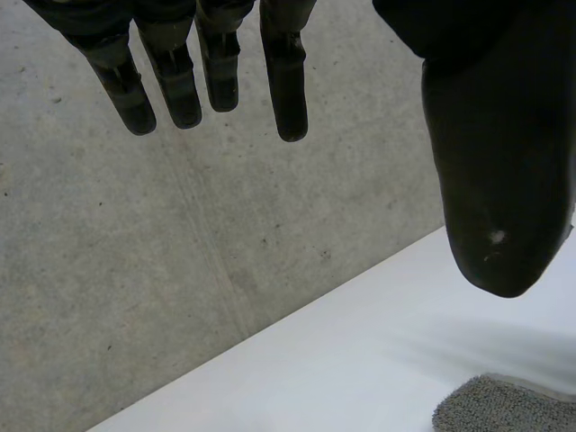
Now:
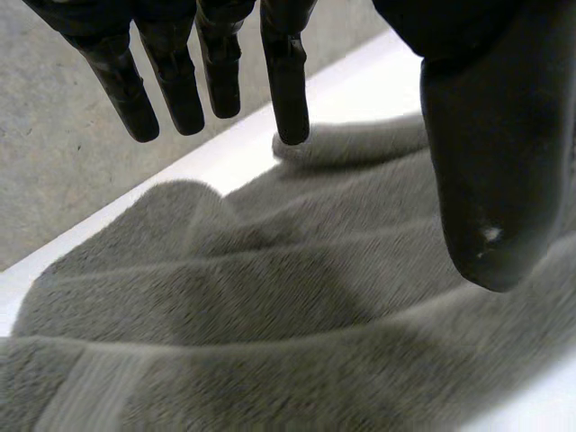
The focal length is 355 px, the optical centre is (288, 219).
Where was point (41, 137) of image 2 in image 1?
[77, 337]
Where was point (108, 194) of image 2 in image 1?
[125, 398]
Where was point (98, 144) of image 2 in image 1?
[129, 344]
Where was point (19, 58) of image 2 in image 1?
[80, 266]
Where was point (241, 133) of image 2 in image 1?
[273, 344]
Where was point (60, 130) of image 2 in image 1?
[96, 330]
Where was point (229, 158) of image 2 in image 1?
[254, 385]
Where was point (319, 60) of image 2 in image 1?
[359, 263]
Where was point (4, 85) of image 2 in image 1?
[60, 289]
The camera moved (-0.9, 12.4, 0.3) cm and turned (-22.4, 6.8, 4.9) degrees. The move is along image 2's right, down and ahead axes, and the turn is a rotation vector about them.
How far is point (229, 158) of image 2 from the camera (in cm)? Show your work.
In image 1: (254, 385)
Lens distortion: small
Corrected for the turn = (254, 385) rotated by (22.4, -6.8, -4.9) degrees = (223, 241)
Parallax in y = 241 - 158 = 83 px
Pixels from centre = 241 - 219 = 22 px
Depth = (focal length · move down - pixels from centre · move ahead) / parallax = (355 · 12.4 - 22 · 0.3) / 83 = (4402 - 6.6) / 83 = 4395.4 / 83 = 53.0 cm
